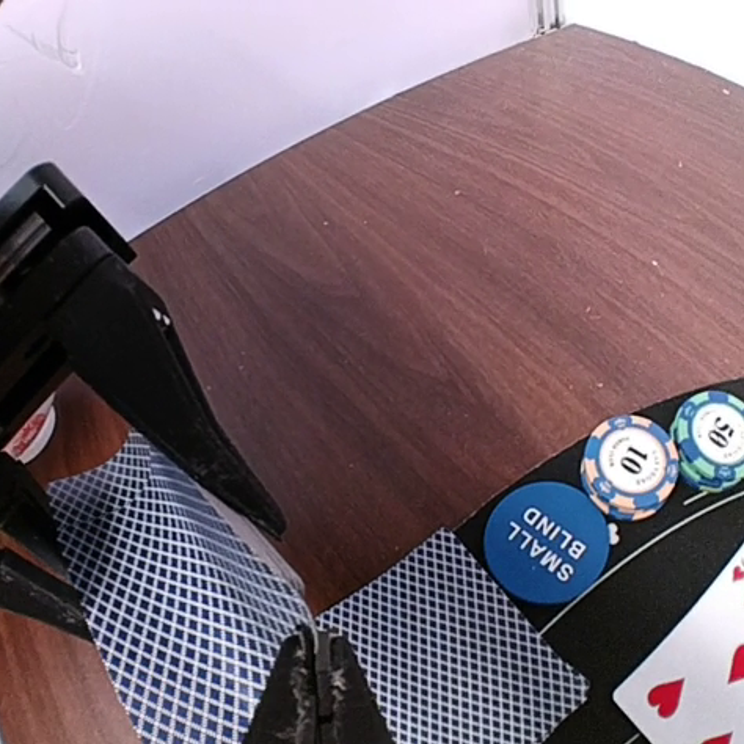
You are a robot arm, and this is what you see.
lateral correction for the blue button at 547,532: Right.
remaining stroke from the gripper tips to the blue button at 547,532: 7.7 cm.
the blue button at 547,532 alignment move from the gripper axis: Right: 8.6 cm, down: 3.8 cm.
